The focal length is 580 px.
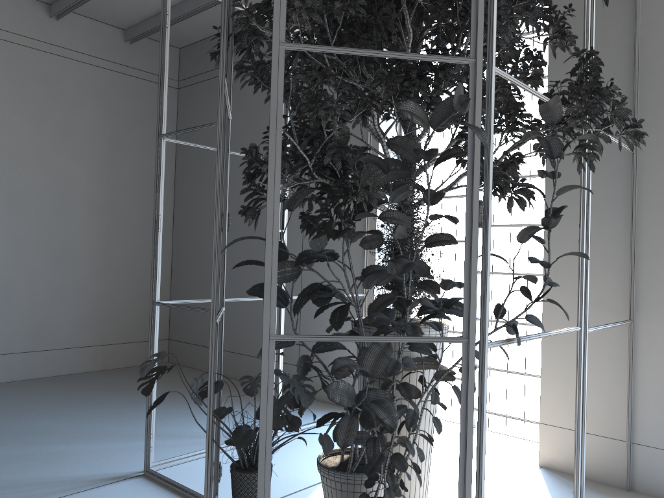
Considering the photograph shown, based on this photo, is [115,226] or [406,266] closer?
[406,266]

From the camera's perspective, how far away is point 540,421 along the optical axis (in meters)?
4.22

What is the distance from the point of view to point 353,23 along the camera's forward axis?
2.92m

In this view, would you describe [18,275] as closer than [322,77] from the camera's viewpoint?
No

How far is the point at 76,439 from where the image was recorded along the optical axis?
176 inches

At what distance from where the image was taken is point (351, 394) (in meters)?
2.25

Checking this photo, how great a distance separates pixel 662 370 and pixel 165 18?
400cm

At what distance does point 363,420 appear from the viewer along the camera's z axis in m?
2.42

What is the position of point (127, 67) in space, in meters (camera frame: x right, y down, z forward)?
(-2.63, -2.34, 7.39)

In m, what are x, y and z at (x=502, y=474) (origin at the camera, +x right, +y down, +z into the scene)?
(1.19, 1.58, 4.02)

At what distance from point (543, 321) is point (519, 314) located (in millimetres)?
1873

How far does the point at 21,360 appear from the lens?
21.3 ft

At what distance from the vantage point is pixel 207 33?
7.39 meters

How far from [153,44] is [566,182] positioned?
5828 millimetres

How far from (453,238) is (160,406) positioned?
418 cm

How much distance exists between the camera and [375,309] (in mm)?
2349

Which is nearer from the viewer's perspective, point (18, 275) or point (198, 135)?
point (18, 275)

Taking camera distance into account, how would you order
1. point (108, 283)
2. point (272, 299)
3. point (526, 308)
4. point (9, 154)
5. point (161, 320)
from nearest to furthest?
1. point (272, 299)
2. point (526, 308)
3. point (9, 154)
4. point (108, 283)
5. point (161, 320)

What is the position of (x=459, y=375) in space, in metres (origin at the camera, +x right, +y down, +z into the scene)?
(1.18, 1.17, 5.31)

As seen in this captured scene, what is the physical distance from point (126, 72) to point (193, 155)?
1325 millimetres

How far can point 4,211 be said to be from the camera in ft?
20.8

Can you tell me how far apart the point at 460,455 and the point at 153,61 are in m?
6.98

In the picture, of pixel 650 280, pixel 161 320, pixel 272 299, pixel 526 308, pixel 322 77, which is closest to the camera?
pixel 272 299
